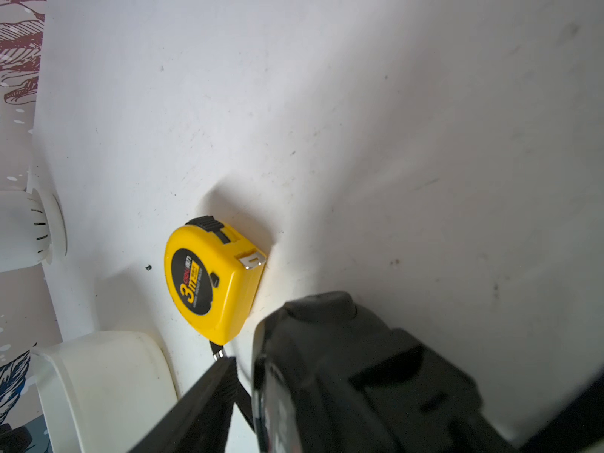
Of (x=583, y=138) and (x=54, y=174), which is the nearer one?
(x=583, y=138)

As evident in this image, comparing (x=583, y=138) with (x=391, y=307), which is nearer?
(x=583, y=138)

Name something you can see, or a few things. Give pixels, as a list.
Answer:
- blurred black casing (349, 372)

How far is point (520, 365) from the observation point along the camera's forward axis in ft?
0.244

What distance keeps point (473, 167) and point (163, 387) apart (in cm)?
27.7

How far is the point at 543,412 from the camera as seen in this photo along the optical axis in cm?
7.2

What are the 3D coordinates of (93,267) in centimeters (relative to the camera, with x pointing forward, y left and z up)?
(35.7, 27.3, -5.1)

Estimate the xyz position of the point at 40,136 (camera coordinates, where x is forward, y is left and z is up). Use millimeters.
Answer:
(433, 411, 133)

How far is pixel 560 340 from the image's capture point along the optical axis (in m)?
0.067

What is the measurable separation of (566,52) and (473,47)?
0.069ft

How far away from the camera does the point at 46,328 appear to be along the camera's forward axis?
2.098 feet

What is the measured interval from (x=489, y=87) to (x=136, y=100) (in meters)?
0.231

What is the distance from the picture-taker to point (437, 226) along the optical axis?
0.270 ft

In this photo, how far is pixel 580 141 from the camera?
0.191 feet

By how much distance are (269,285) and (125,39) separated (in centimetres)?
20.8

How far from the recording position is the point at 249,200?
14.0cm

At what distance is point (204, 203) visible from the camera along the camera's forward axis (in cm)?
16.6
